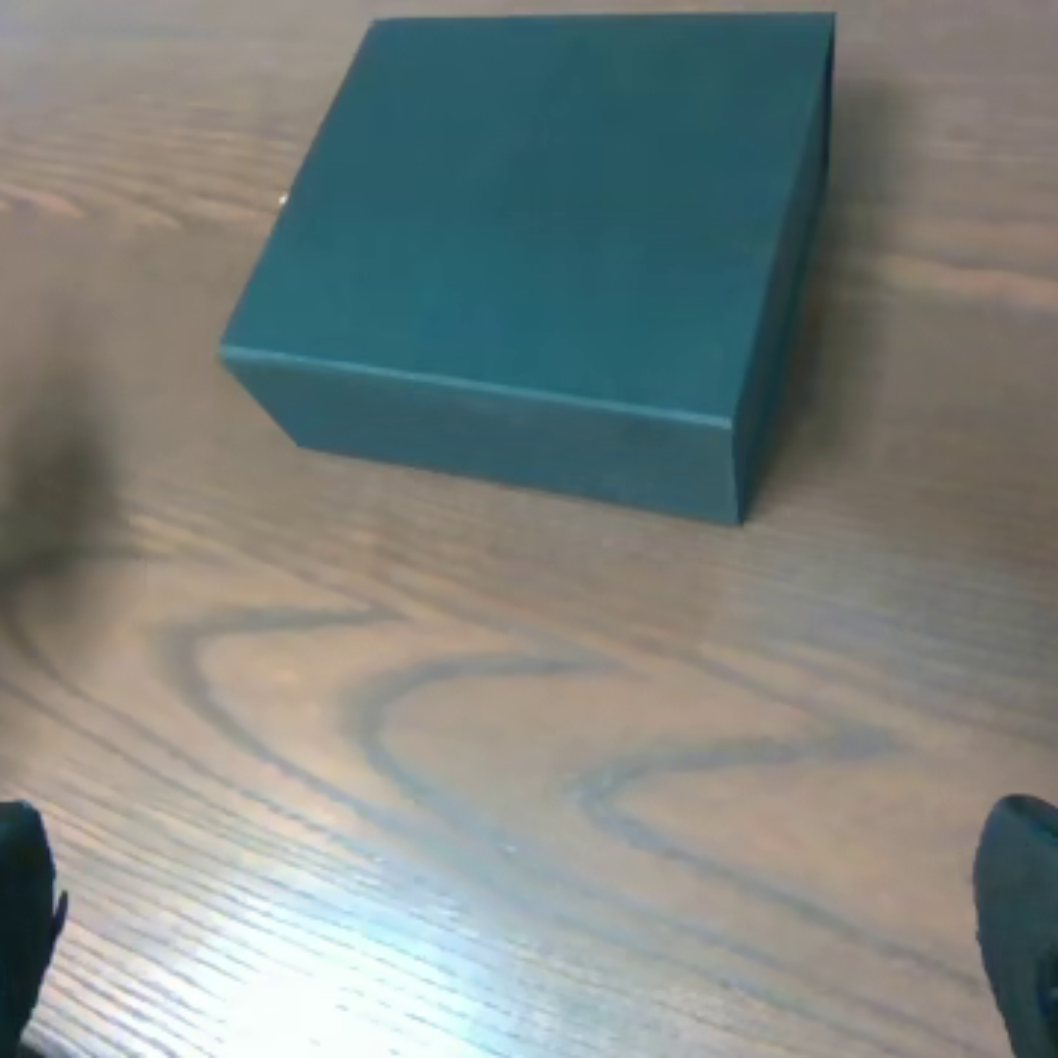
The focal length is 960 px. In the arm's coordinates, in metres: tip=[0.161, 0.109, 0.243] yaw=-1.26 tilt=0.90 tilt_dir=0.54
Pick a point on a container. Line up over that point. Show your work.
Container: at (553, 251)
Where the gripper would land: (713, 945)
Offset right in the image ≈ -0.030 m
Offset up in the image ≈ 0.228 m
Image right, in the arm's axes = (cos(yaw), sin(yaw)) = (cos(-1.26), sin(-1.26)) = (0.306, -0.952)
Image up, in the arm's axes = (-sin(yaw), cos(yaw)) = (0.952, 0.306)
Move = offset right × image right + offset up × image up = -0.030 × (0.306, -0.952) + 0.228 × (0.952, 0.306) = (0.208, 0.098) m
New position = tip + move = (0.161, 0.109) + (0.208, 0.098) = (0.369, 0.207) m
Distance to move = √(0.208² + 0.098²) = 0.230 m
Lined up before the move (within 0.02 m)? 0.230 ≥ 0.02, so no
